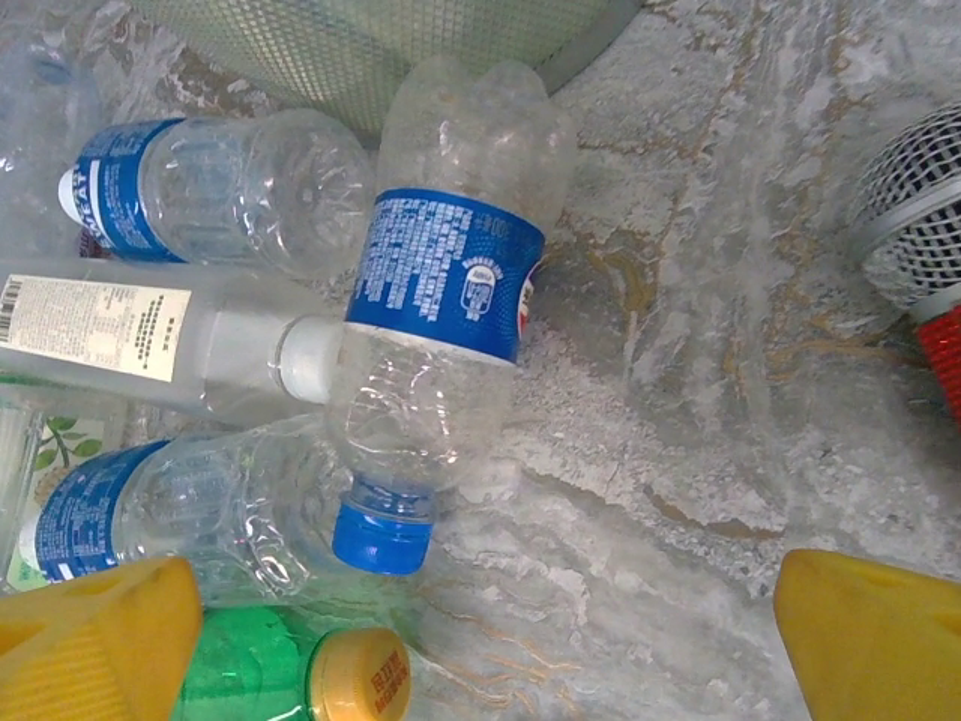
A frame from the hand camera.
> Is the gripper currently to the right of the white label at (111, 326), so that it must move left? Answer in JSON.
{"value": true}
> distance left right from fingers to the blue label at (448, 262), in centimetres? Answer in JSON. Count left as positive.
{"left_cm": 1.0}
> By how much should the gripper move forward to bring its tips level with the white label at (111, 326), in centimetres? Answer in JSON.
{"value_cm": 13.9}
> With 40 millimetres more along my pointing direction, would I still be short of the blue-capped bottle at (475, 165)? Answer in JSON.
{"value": true}
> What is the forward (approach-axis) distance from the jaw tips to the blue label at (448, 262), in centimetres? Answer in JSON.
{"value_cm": 9.0}
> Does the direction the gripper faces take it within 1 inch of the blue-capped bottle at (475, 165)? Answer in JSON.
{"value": false}
